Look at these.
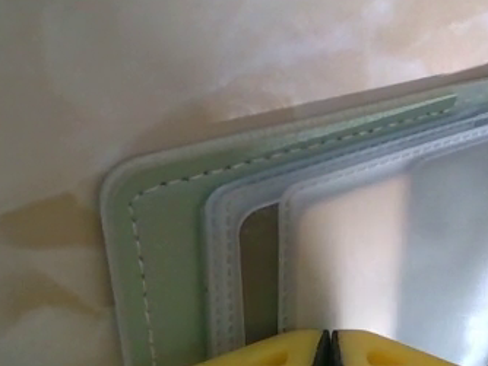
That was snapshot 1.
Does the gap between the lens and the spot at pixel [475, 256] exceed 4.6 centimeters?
Yes
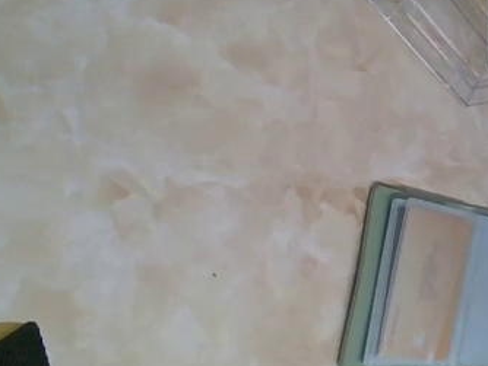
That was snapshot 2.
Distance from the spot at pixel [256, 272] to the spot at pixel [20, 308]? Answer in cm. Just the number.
10.5
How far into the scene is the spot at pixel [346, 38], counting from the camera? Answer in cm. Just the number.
30.3
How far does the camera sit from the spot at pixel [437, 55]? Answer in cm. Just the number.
33.4
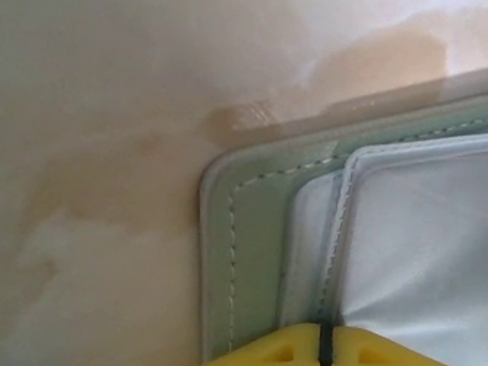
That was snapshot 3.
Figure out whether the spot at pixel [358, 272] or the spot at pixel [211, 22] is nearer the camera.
spot at pixel [211, 22]
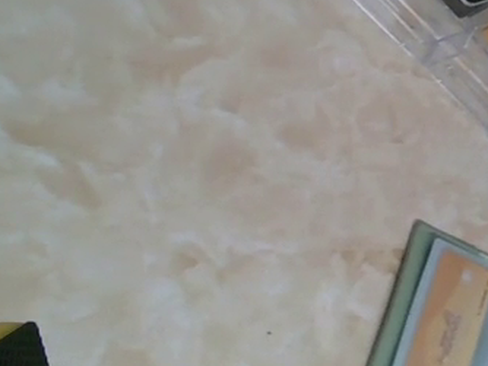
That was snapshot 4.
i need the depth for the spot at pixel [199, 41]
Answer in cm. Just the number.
28.7
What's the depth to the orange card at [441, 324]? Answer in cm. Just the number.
35.1
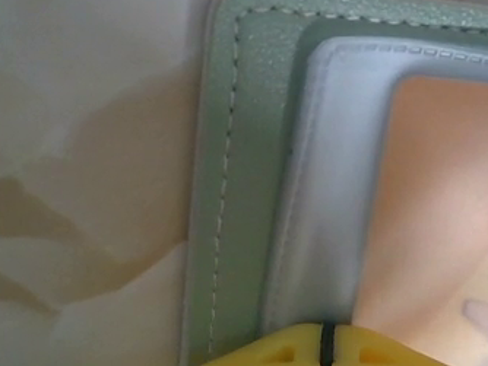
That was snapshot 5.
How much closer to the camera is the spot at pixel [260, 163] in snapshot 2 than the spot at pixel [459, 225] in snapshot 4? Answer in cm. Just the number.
7.7
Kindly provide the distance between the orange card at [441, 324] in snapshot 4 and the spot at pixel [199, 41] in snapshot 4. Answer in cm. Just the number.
22.5
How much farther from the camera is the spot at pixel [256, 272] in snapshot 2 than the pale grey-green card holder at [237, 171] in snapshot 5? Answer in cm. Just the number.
21.5
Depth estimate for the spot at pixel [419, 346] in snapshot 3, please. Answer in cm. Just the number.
10.2
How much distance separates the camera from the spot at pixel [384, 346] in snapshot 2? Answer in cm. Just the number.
32.0
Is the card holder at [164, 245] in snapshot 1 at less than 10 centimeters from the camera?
Yes
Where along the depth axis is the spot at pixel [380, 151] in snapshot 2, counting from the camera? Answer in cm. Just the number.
31.9
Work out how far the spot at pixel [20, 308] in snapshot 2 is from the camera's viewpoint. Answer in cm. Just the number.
24.4
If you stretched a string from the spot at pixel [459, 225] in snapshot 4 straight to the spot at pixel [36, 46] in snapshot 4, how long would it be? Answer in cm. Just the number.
26.7
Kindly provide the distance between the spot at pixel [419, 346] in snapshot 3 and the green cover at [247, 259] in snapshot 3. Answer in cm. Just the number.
4.2
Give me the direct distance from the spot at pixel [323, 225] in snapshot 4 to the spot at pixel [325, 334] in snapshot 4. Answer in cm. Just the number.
6.2
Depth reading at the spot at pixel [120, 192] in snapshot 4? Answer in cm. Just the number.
27.6
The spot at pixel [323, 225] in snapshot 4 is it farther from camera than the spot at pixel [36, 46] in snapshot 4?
Yes
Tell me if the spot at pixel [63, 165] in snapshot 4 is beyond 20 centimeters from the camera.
Yes
